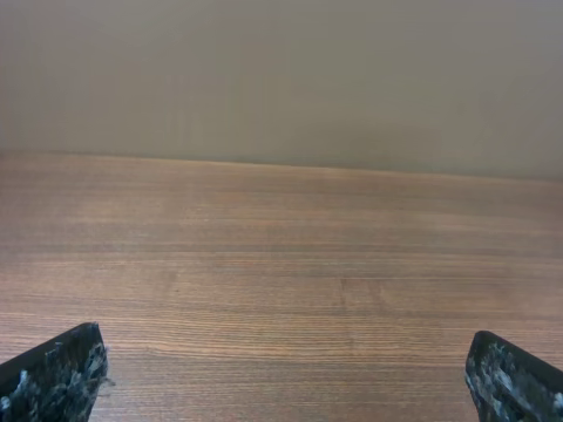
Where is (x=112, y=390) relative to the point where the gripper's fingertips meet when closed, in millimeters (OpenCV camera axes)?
(-119, 91, 170)

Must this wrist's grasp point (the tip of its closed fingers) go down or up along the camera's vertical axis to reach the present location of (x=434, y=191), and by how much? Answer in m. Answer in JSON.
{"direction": "up", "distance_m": 0.064}

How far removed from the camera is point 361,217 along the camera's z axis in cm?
49.3

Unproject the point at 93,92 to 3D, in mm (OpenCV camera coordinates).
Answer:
(-285, -180, 581)

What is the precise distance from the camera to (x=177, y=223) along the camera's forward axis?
0.46m

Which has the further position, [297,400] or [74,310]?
[74,310]

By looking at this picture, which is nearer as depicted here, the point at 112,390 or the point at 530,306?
the point at 112,390

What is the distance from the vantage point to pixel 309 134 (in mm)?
617

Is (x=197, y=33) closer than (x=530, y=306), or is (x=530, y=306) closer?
(x=530, y=306)

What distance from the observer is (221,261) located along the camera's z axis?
39.8 centimetres

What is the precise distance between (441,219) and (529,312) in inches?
6.74

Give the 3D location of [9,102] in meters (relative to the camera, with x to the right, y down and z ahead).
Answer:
(-0.415, -0.166, 0.587)

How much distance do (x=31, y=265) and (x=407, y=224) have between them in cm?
42.4

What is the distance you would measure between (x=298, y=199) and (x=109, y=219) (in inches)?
9.42

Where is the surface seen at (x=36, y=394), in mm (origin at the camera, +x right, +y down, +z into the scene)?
(-46, 35, 72)

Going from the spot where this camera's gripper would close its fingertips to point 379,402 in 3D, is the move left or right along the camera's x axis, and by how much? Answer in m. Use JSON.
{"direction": "right", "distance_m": 0.068}

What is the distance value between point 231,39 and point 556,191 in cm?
56.8

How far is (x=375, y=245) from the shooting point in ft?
1.45

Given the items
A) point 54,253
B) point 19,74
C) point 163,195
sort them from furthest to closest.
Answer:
point 19,74 → point 163,195 → point 54,253

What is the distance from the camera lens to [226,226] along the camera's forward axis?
0.46m

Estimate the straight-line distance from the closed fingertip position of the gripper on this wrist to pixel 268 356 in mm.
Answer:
218

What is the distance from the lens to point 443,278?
1.290ft

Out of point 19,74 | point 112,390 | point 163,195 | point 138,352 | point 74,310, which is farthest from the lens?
point 19,74

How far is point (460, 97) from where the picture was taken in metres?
0.59

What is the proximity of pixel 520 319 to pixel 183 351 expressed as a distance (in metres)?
0.30

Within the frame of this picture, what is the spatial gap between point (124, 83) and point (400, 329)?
51.3 cm

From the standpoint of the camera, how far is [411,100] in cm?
58.9
